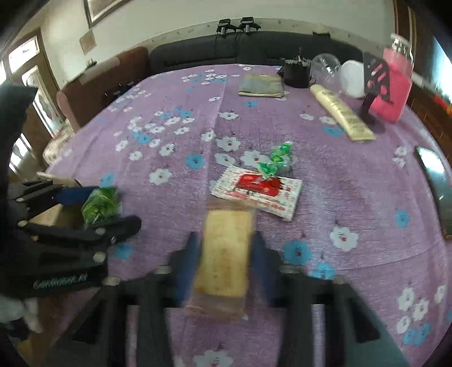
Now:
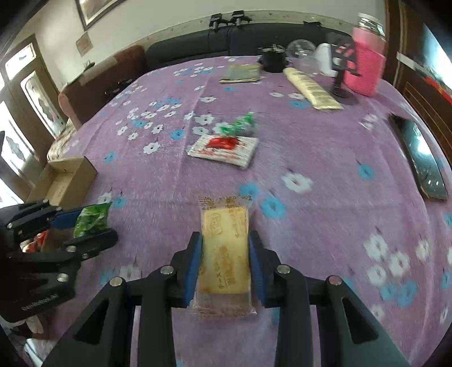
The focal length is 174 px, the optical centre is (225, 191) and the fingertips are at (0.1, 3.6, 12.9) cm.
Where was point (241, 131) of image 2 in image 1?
[282, 169]
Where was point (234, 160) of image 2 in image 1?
[276, 211]
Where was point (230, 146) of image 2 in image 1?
[271, 190]
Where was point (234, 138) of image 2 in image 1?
[276, 180]
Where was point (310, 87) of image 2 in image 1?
[343, 112]
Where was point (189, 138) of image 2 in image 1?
[212, 169]
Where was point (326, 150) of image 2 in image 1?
[367, 193]
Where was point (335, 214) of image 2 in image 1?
[378, 271]
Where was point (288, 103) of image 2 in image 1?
[321, 129]
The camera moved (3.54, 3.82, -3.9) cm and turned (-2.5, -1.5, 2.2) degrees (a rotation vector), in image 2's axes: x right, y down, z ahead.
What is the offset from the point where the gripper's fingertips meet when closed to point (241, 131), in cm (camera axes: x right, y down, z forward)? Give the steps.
Same point in image 1: (282, 169)
Lens distortion: small
Corrected for the turn = (282, 169) rotated by (2.5, 1.5, -2.2) degrees = (286, 159)
Disparity in x = 286 - 241 = 45 px
Pixels from centre = 286 - 225 = 61 px
Depth = (focal length · move right - pixels from centre · move ahead) / disparity = (174 · 3.54 - 61 · (-3.9)) / 45 = (615.96 - (-237.9)) / 45 = 853.86 / 45 = 19.0 cm
Right of the camera ≈ 1.8 cm
Down from the camera ≈ -6.9 cm
From the fingertips = (right, down, depth) - fingertips = (1.8, -6.9, 19.0) - (0.1, 3.6, 12.9) = (1.7, -10.5, 6.1) cm
Between the fingers? no
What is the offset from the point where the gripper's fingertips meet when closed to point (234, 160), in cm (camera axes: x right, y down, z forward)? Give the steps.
Same point in image 1: (276, 211)
Lens distortion: small
Corrected for the turn = (276, 211) rotated by (2.5, 1.5, -2.2) degrees = (281, 201)
Disparity in x = 281 - 234 = 47 px
Pixels from centre = 281 - 225 = 56 px
Depth = (focal length · move right - pixels from centre · move ahead) / disparity = (174 · 3.54 - 56 · (-3.9)) / 47 = (615.96 - (-218.4)) / 47 = 834.36 / 47 = 17.8 cm
Right of the camera = (x - centre x) · depth / focal length = (234 - 225) · 17.8 / 174 = 0.9 cm
Down from the camera = (y - centre y) · depth / focal length = (160 - 191) · 17.8 / 174 = -3.2 cm
From the fingertips = (right, down, depth) - fingertips = (0.9, -3.2, 17.8) - (0.1, 3.6, 12.9) = (0.8, -6.8, 4.9) cm
Between the fingers? no
